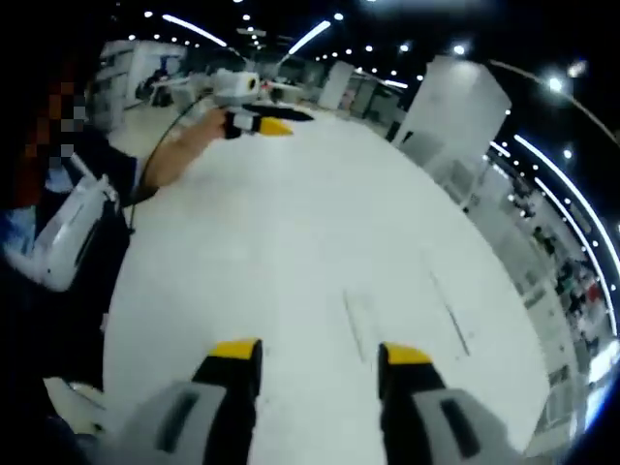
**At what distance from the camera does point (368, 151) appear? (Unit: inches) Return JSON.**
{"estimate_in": 33.5}

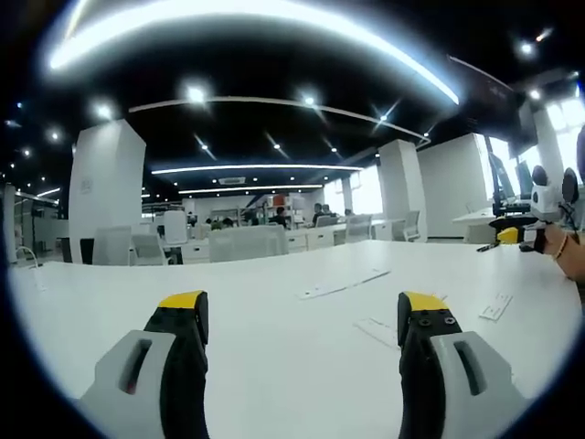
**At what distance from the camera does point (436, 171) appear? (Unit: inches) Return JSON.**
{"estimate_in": 171.4}

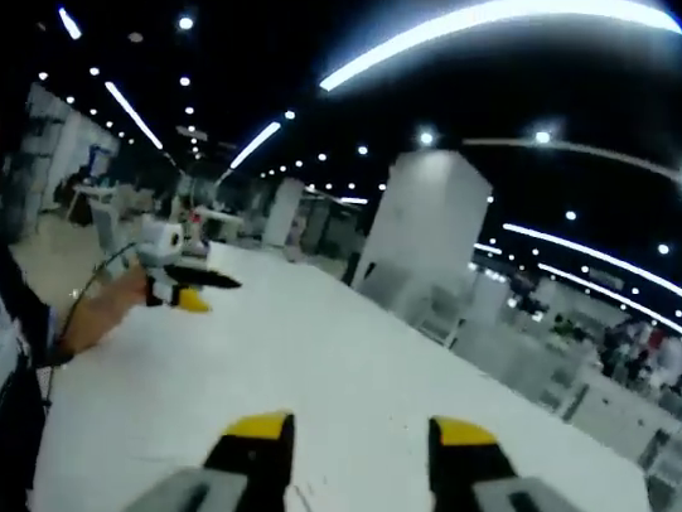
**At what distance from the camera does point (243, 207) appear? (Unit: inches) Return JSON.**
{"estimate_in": 219.8}

